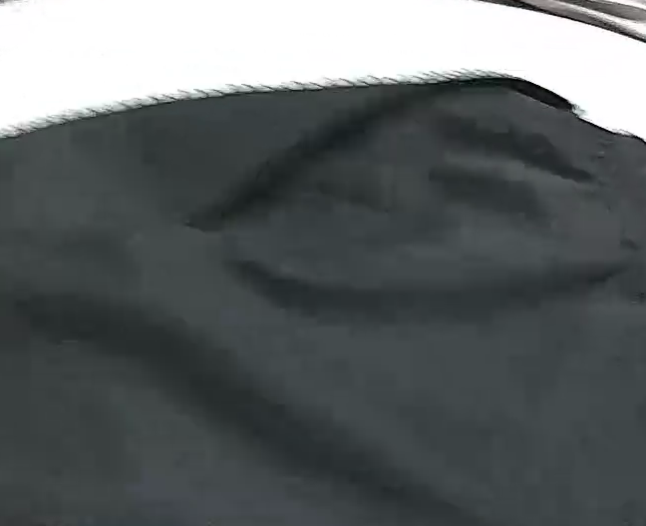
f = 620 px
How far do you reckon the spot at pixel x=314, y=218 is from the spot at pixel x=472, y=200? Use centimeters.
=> about 5.4 centimeters
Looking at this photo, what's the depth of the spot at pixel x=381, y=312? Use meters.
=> about 0.175 meters
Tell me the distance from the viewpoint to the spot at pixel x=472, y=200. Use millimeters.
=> about 206 millimeters
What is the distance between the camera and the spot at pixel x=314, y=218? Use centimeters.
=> about 20.6 centimeters
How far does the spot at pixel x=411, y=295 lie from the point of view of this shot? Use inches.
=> about 7.1 inches
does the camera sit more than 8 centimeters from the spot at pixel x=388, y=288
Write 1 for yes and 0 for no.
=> 1
